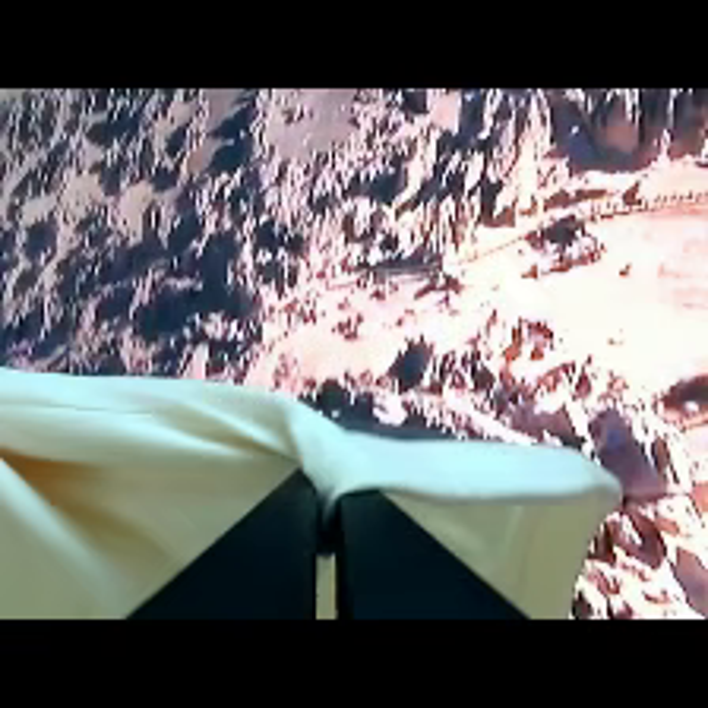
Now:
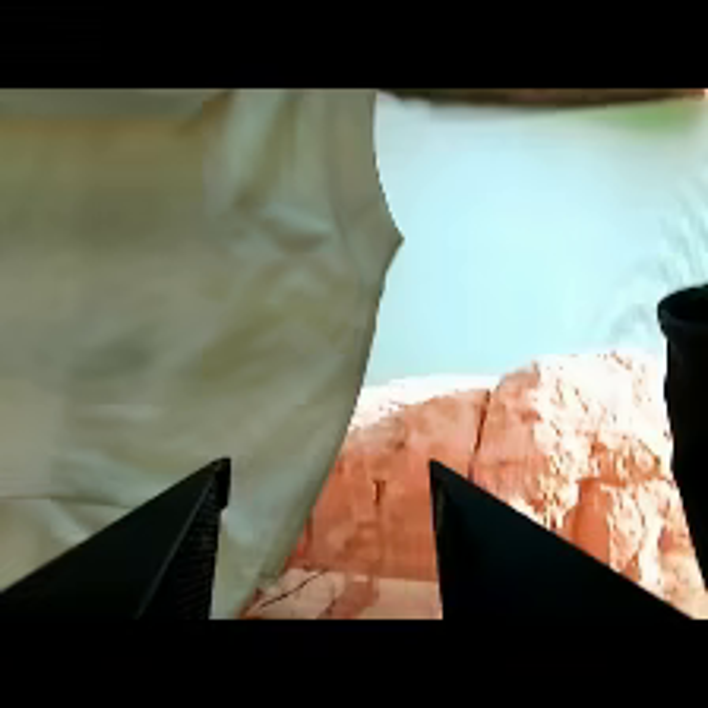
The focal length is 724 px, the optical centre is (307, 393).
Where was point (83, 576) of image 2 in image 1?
on the gripper
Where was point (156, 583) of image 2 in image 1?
on the gripper
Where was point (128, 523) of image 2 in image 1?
on the gripper
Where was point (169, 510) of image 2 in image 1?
on the gripper
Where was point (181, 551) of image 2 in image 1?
on the gripper
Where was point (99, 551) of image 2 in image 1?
on the gripper
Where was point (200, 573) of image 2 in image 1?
on the gripper
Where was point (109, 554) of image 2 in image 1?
on the gripper
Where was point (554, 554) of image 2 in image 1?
on the gripper
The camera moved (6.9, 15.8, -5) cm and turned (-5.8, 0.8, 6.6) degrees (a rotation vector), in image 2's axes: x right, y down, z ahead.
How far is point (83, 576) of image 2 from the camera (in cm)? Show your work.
Match in image 1: it moves with the camera, so can't triangulate
Depth by eye ≈ 10.8 cm
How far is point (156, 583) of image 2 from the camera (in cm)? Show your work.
Match in image 1: it moves with the camera, so can't triangulate
Depth by eye ≈ 11.5 cm
